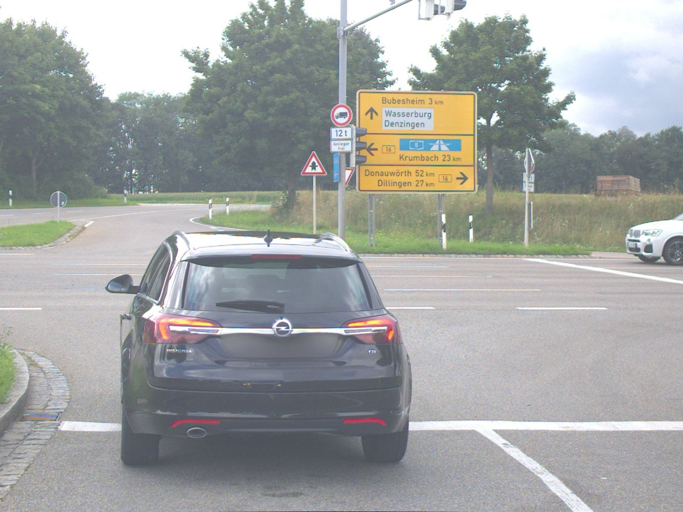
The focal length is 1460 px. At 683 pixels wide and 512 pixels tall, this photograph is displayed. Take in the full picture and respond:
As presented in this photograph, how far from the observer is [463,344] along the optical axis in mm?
18030

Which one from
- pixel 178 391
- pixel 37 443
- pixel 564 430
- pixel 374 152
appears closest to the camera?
pixel 178 391

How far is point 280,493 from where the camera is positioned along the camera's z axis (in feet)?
27.4

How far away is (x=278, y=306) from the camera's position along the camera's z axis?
8.47 m

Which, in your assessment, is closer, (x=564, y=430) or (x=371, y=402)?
(x=371, y=402)

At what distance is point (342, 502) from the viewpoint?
26.6ft

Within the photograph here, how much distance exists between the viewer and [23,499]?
807cm

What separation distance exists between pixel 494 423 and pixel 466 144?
2957cm

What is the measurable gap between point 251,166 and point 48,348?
54619 mm

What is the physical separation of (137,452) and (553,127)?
49571 mm

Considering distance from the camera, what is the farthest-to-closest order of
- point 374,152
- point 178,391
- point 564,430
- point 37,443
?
1. point 374,152
2. point 564,430
3. point 37,443
4. point 178,391

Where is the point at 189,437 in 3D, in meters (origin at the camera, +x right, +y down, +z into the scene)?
(-0.87, 1.03, 8.36)

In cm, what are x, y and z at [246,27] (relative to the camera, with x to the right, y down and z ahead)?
(-469, -1121, 7203)

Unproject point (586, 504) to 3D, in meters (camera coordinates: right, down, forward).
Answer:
(1.37, 1.38, 8.19)

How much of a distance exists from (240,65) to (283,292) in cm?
6176

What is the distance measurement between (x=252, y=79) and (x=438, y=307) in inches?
1860

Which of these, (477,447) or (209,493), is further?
(477,447)

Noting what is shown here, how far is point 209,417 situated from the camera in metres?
8.27

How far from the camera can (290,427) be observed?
327 inches

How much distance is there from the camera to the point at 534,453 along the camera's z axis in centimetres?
995

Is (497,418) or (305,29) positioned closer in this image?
(497,418)

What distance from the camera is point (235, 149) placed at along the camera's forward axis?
70.8 metres

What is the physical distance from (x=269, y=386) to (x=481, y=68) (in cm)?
4882
